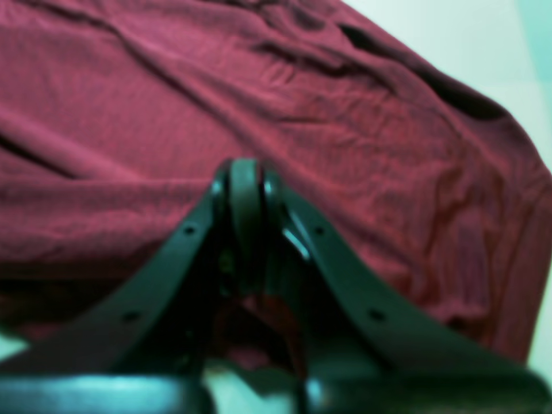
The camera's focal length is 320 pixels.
- Work out how far pixel (490, 127) is from the camera's viewpoint.
(a) 68 millimeters
(b) 101 millimeters
(c) 148 millimeters
(d) 219 millimeters
- (d)
- Work out how far pixel (196, 101) is from the camera's viewpoint.
(a) 418 millimeters
(b) 215 millimeters
(c) 811 millimeters
(d) 1573 millimeters
- (b)
- Work out how far pixel (429, 118) is from the camera's viewpoint.
(a) 310 millimeters
(b) 220 millimeters
- (b)
- Work out how far pixel (368, 125) is from the camera's viewpoint.
(a) 591 millimeters
(b) 216 millimeters
(c) 357 millimeters
(d) 978 millimeters
- (b)
- Work out how far pixel (79, 238) is from the camera's viewpoint.
(a) 146 millimeters
(b) 91 millimeters
- (a)
- Work out how far pixel (336, 66) is from the camera's viewpoint.
(a) 234 millimeters
(b) 456 millimeters
- (a)
- What is the Euclidean distance between pixel (336, 66) and pixel (190, 135)?
(a) 119 millimeters
(b) 203 millimeters
- (a)
- Find the distance between pixel (190, 135) and the camera.
(a) 204 millimeters
(b) 792 millimeters
(c) 503 millimeters
(d) 320 millimeters
- (a)
